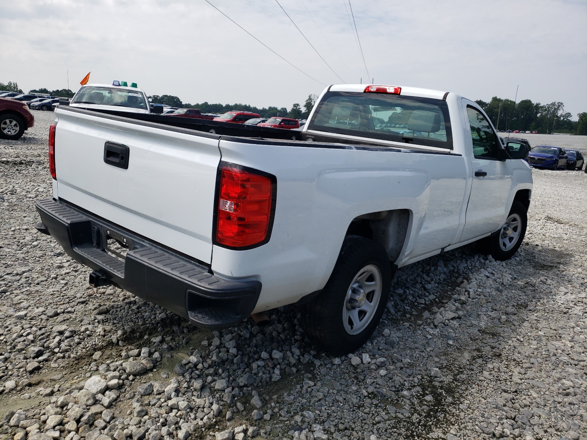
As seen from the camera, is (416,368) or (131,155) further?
(416,368)

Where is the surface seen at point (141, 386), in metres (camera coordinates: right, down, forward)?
(-0.91, 0.99, 2.65)

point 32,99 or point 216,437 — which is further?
point 32,99

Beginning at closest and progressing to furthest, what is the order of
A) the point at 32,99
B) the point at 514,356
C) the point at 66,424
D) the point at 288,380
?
the point at 66,424 < the point at 288,380 < the point at 514,356 < the point at 32,99

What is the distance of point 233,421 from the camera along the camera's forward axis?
8.21 ft

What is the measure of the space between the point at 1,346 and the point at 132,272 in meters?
1.26

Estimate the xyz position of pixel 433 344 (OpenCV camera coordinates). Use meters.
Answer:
(1.12, 1.00, 3.56)

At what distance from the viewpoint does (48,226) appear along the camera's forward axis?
3.20m

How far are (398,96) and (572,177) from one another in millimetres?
21581

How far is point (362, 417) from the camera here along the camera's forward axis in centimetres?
264

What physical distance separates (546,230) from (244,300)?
744 centimetres

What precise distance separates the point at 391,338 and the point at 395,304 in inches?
27.9

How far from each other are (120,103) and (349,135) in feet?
29.3

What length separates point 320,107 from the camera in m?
4.99

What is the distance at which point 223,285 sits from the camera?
87.7 inches

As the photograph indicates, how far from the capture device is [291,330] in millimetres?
3492

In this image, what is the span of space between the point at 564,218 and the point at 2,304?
9.95 meters

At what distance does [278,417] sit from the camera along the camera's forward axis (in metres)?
2.58

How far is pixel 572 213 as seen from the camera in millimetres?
10109

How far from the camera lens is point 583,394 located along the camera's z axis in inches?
120

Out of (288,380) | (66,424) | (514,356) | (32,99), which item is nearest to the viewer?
(66,424)

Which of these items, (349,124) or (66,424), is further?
(349,124)

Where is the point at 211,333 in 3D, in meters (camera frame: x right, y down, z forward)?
(-0.62, 0.85, 3.35)
